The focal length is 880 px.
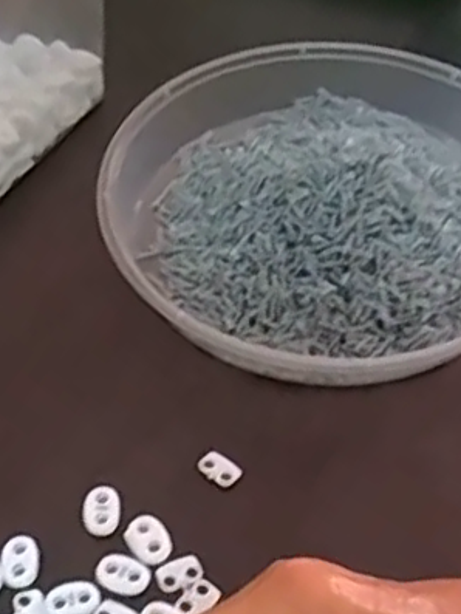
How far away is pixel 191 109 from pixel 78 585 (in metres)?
0.33

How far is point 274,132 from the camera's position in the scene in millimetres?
536

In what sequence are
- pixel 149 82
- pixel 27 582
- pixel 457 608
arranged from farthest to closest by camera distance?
pixel 149 82 > pixel 27 582 > pixel 457 608

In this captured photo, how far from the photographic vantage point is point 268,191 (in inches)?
18.47

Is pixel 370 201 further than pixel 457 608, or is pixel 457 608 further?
pixel 370 201

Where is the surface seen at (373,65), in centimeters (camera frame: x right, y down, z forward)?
(8.3, -13.8, 54.1)

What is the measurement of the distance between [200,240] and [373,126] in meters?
0.14

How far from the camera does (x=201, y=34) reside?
68.5cm

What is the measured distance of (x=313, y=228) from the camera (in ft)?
1.47

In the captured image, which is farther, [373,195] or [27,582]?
[373,195]

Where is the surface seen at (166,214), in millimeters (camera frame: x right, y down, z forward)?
(-36, -50, 495)

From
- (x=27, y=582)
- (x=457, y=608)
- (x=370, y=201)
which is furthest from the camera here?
(x=370, y=201)

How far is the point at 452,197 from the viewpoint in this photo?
1.585ft

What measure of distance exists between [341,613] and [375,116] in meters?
0.37

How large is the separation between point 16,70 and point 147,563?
0.33 m

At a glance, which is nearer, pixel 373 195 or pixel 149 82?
pixel 373 195

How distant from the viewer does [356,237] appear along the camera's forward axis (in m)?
0.44

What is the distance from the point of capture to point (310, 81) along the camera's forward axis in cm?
55.5

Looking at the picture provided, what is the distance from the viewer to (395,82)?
0.54 meters

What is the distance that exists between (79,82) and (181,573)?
319mm

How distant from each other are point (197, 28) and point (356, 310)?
33.3 centimetres

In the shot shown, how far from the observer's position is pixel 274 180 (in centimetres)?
47.3

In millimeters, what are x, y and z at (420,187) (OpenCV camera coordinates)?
(97, -60, 472)
